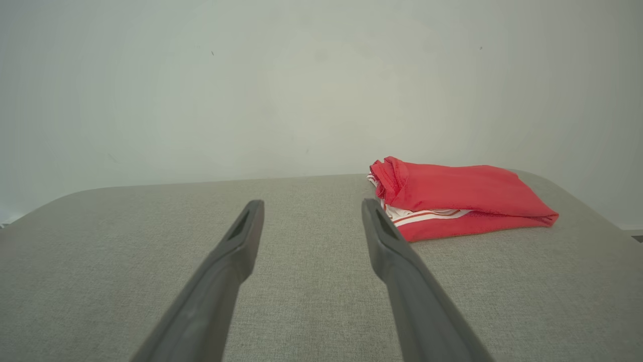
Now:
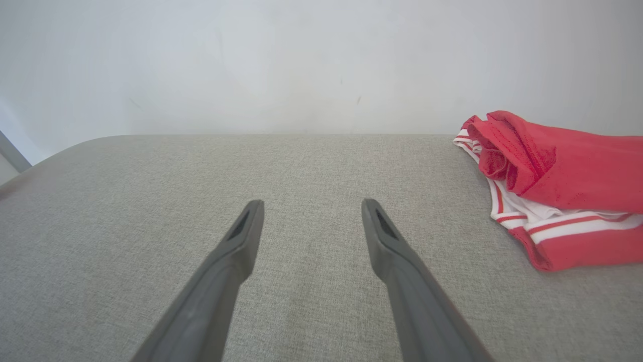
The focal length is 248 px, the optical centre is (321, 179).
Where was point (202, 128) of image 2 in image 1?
[177, 178]
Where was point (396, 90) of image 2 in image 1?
[334, 143]
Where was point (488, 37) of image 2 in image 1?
[391, 106]
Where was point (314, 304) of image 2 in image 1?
[268, 276]
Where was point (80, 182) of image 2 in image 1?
[81, 225]
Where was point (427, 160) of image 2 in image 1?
[348, 190]
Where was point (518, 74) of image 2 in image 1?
[416, 128]
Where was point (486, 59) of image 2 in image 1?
[392, 119]
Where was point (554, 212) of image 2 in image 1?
[408, 212]
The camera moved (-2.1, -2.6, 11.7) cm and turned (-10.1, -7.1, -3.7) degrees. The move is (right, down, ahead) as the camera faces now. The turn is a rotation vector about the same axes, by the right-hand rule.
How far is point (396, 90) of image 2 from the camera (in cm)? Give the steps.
In image 1: (334, 143)
Lens distortion: small
Without the rotation = (334, 143) rotated by (10.1, 7.1, 3.7) degrees = (370, 98)
Disparity in x = 370 - 396 = -26 px
Pixels from centre = 370 - 321 = 49 px
Depth = (focal length × move right - pixels from centre × move ahead) / disparity = (248 × (-2.1) - 49 × 11.7) / (-26) = (-520.8 - 573.3) / (-26) = -1094.1 / (-26) = 42.1 cm
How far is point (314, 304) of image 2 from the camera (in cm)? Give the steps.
In image 1: (268, 276)
Lens distortion: small
Without the rotation = (268, 276) rotated by (10.1, 7.1, 3.7) degrees = (297, 225)
Disparity in y = 225 - 304 = -79 px
Pixels from centre = 225 - 179 = 46 px
Depth = (focal length × move down - pixels from centre × move ahead) / disparity = (248 × (-2.6) - 46 × 11.7) / (-79) = (-644.8 - 538.2) / (-79) = -1183 / (-79) = 15.0 cm
